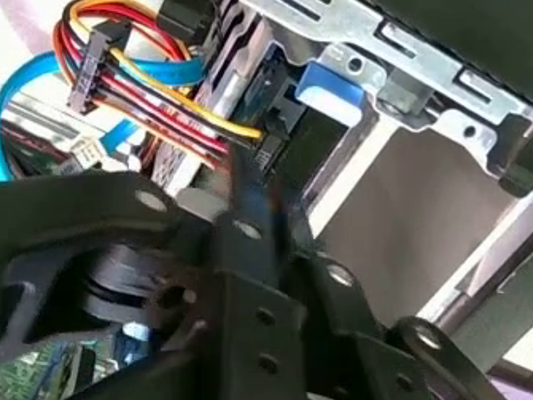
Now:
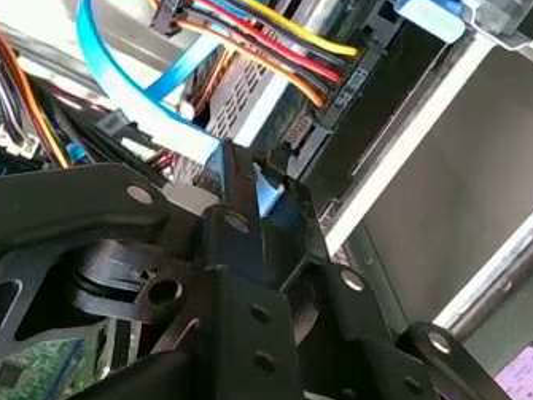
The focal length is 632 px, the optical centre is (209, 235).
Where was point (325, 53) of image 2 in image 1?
[232, 135]
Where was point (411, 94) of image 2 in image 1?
[322, 170]
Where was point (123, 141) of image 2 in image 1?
hidden
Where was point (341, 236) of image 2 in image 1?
hidden
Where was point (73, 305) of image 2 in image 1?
on the gripper
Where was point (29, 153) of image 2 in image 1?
out of view
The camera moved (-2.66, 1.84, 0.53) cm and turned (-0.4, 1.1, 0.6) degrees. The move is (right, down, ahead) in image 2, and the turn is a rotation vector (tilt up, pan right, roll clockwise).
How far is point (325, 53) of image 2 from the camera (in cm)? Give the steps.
Match in image 1: (232, 135)
Lens distortion: small
Without the rotation = (232, 135) rotated by (0.4, -1.1, -0.6) degrees = (219, 130)
Shift in x = 219 - 325 = -106 px
Pixels from centre = 219 - 209 = 10 px
Depth = (focal length × move right - pixels from centre × move ahead) / shift = (632 × (-2.66) - 10 × 0.53) / (-106) = (-1681.12 - 5.3) / (-106) = -1686.42 / (-106) = 15.9 cm
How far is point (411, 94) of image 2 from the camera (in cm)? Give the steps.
Match in image 1: (322, 170)
Lens distortion: small
Without the rotation = (322, 170) rotated by (0.4, -1.1, -0.6) degrees = (309, 165)
Shift in x = 309 - 411 = -102 px
Pixels from centre = 309 - 209 = 100 px
Depth = (focal length × move right - pixels from centre × move ahead) / shift = (632 × (-2.66) - 100 × 0.53) / (-102) = (-1681.12 - 53) / (-102) = -1734.12 / (-102) = 17.0 cm
